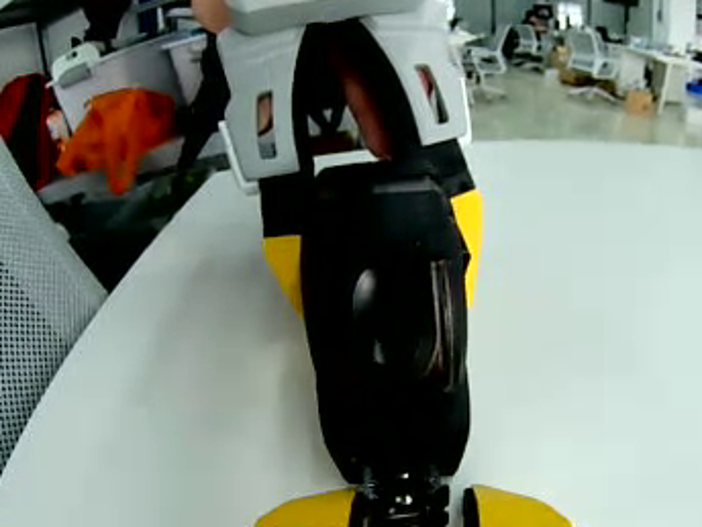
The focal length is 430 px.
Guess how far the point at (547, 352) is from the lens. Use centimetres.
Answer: 18.3 centimetres
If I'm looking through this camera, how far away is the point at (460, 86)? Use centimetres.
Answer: 16.9 centimetres
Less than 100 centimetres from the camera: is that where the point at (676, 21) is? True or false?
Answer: false
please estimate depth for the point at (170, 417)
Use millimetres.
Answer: 179 millimetres
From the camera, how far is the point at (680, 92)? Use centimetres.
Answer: 310.5 centimetres
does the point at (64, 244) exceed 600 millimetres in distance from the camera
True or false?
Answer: false
